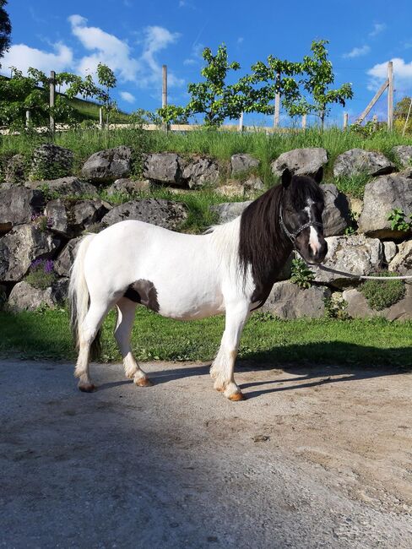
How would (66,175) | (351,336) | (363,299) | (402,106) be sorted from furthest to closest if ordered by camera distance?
1. (402,106)
2. (66,175)
3. (363,299)
4. (351,336)

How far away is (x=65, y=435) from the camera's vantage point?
2998 millimetres

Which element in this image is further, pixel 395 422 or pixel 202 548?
pixel 395 422

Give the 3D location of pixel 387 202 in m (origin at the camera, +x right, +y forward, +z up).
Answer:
(3.30, 8.20, 1.31)

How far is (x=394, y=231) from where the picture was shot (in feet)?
26.8

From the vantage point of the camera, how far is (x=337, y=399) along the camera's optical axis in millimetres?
4055

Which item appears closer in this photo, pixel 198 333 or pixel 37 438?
pixel 37 438

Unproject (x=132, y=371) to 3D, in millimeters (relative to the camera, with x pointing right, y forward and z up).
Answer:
(-715, 4422, -946)

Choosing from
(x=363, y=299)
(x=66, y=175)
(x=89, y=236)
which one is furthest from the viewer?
(x=66, y=175)

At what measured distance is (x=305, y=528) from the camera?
202 cm

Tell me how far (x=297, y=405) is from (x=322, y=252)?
4.34 feet

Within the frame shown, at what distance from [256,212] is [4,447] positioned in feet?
8.68

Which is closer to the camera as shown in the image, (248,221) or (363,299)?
(248,221)

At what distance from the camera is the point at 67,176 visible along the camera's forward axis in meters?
10.4

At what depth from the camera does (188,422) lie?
11.1ft

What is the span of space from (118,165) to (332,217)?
16.2ft

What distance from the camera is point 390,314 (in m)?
7.48

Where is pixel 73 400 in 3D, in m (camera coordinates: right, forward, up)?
(-1.12, 3.80, -1.06)

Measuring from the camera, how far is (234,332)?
13.0ft

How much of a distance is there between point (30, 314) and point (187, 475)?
605cm

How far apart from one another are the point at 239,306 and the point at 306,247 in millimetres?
784

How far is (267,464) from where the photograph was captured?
266 cm

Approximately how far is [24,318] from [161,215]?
10.3 ft
